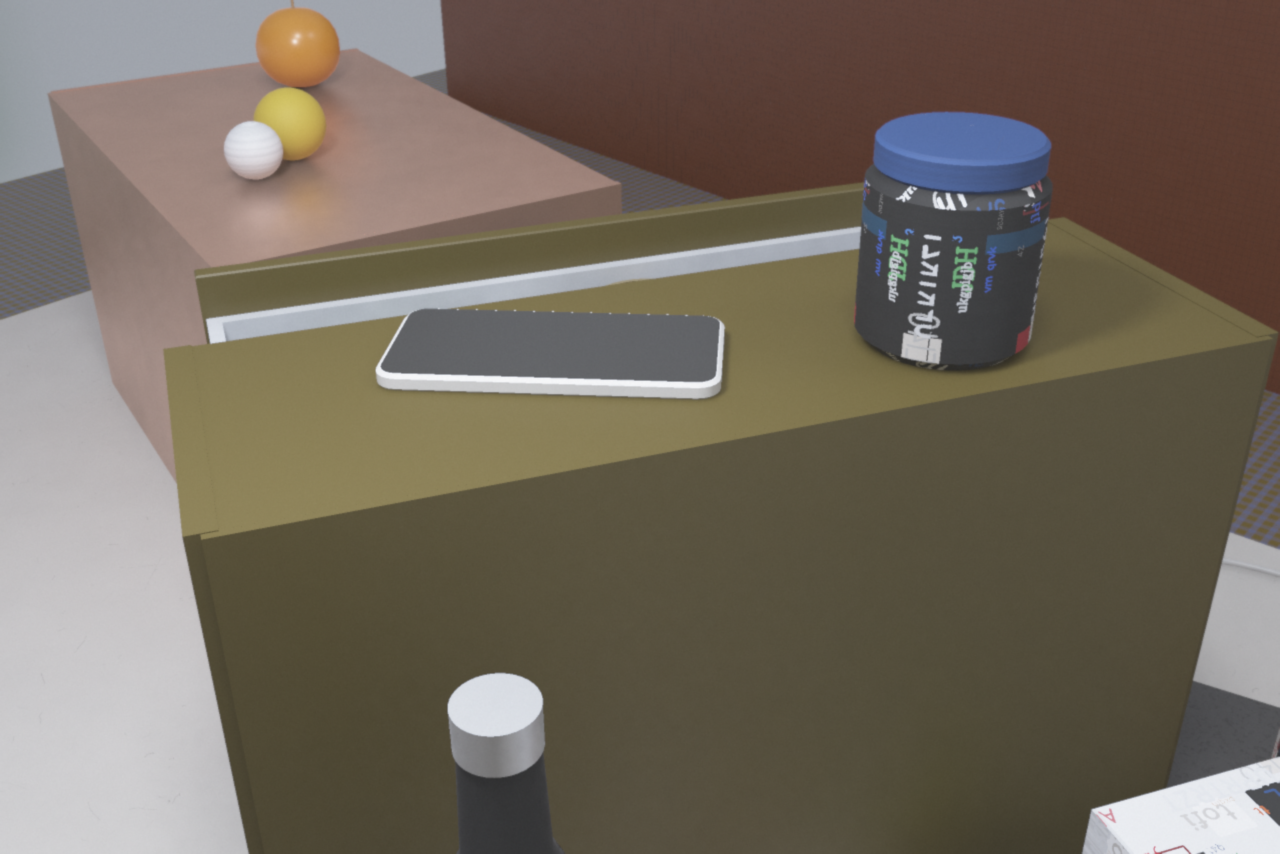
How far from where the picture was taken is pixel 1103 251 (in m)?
0.713

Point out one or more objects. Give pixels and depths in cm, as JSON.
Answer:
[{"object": "phone", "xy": [555, 354], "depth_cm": 59.0}, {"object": "jar", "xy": [952, 239], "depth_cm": 55.6}]

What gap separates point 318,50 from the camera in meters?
1.128

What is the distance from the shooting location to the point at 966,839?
0.712 m

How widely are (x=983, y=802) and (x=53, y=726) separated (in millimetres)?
582

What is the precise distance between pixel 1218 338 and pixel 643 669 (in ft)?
1.009

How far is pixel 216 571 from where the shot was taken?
485mm

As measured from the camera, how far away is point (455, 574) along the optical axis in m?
0.522

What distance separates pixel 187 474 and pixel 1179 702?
52.8cm

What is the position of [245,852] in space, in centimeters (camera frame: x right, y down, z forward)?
(-22.7, 24.5, 76.4)

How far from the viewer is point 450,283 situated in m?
0.785

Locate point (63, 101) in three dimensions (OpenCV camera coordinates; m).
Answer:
(-0.489, -0.276, 1.127)

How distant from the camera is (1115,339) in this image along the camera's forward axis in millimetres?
618

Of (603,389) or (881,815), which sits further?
(881,815)

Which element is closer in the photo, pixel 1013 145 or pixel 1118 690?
pixel 1013 145

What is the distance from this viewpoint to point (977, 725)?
0.672m

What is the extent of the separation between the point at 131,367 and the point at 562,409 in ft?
2.393

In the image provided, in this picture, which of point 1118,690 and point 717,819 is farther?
point 1118,690
